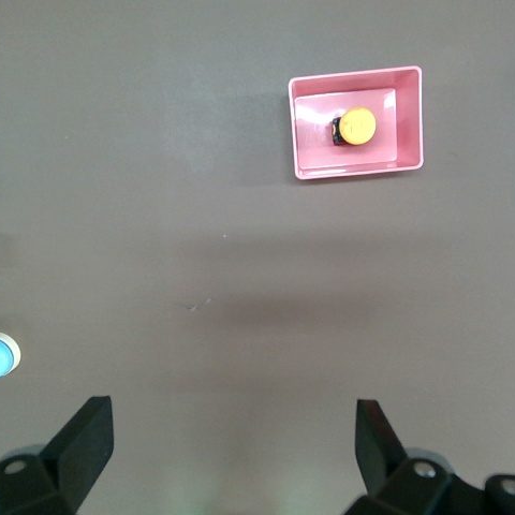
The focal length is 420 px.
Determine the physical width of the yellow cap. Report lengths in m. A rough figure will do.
approx. 0.04 m

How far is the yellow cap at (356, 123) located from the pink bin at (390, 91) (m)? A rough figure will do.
approx. 0.11 m

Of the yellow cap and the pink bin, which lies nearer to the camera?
the yellow cap

